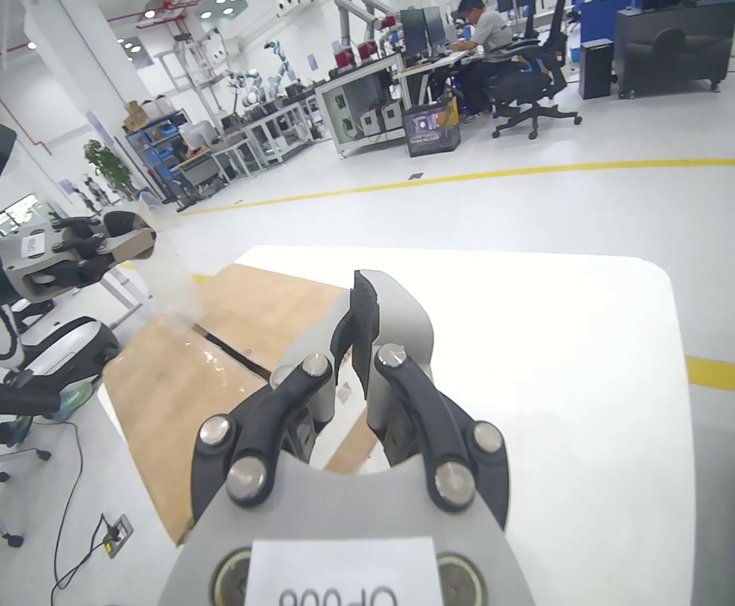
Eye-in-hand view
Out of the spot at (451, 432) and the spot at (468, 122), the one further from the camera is the spot at (468, 122).
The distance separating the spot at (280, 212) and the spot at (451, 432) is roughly three hundred eighteen centimetres.
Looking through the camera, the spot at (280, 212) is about two hundred ninety-eight centimetres away.
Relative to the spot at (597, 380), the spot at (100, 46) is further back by three hundred fifty-four centimetres.
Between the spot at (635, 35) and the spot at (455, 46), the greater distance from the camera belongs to the spot at (455, 46).
